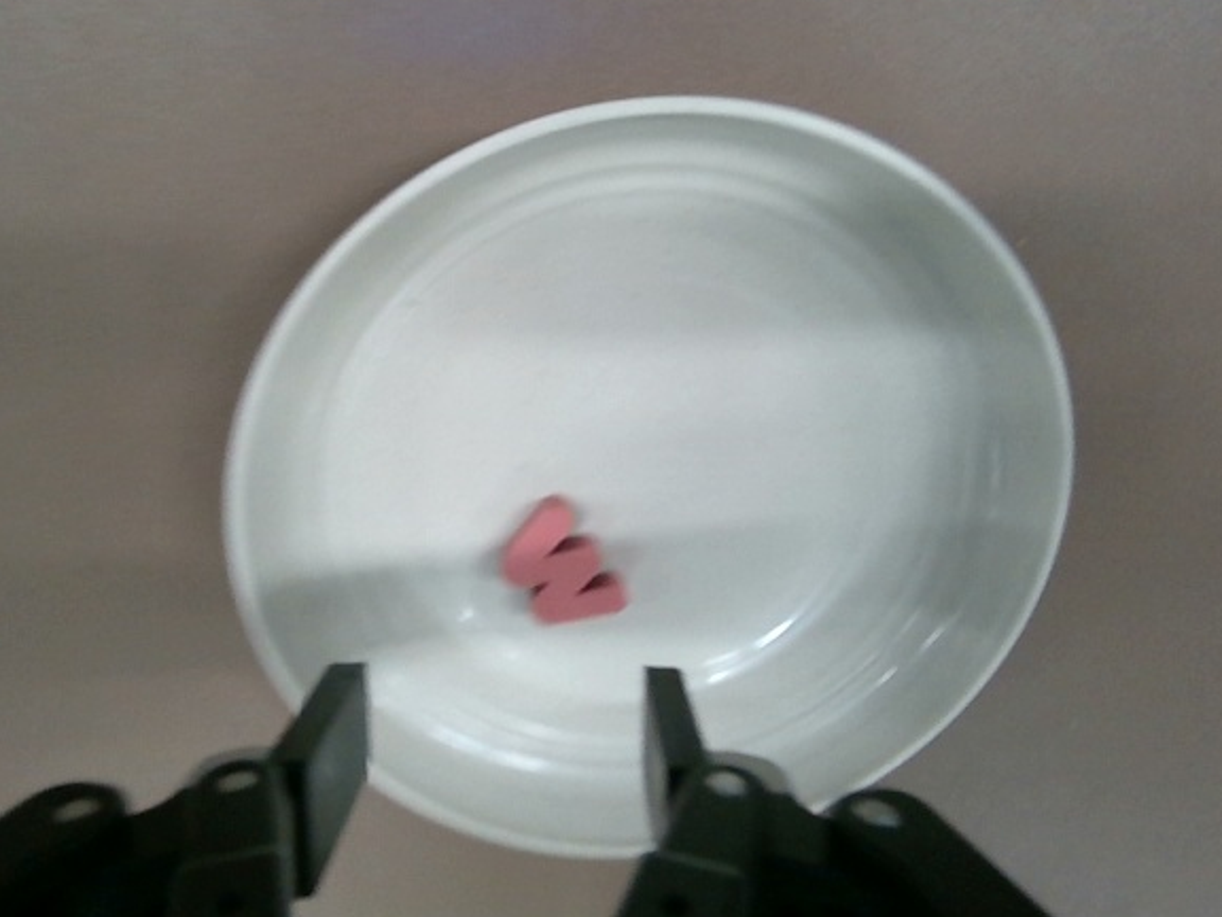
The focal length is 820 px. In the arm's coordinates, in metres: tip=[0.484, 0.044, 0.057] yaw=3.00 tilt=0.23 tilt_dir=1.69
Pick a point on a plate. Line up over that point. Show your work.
Plate: pixel (940, 262)
Going straight down, the gripper lands at: (507, 574)
Gap right in the image ~ 0.101 m
Gap up in the image ~ 0.081 m
Image right, in the arm's axes = (cos(yaw), sin(yaw)) = (cos(3.00), sin(3.00)) = (-0.990, 0.141)
Image up, in the arm's axes = (-sin(yaw), cos(yaw)) = (-0.141, -0.990)
Move = gap right * image right + gap up * image up = 0.101 * (-0.990, 0.141) + 0.081 * (-0.141, -0.990) = (-0.111, -0.066) m
New position = tip + move = (0.484, 0.044) + (-0.111, -0.066) = (0.373, -0.022) m
Length of the move = sqrt((-0.111)**2 + (-0.066)**2) = 0.129 m
Already lined up (within 0.02 m)? 0.129 >= 0.02, so no
